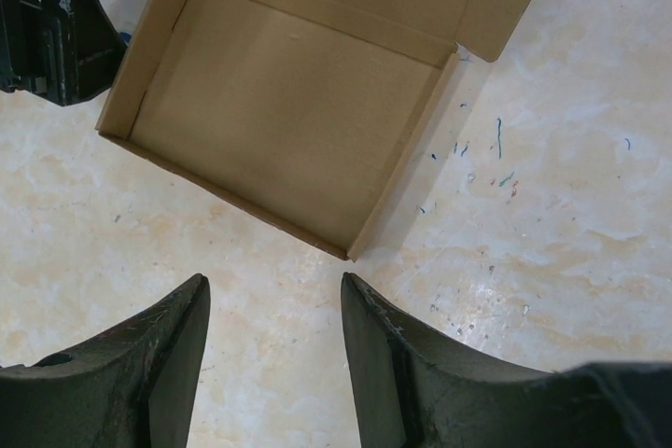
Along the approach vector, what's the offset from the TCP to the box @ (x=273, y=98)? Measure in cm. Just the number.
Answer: 16.8
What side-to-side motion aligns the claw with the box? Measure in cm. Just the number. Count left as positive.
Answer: +0.5
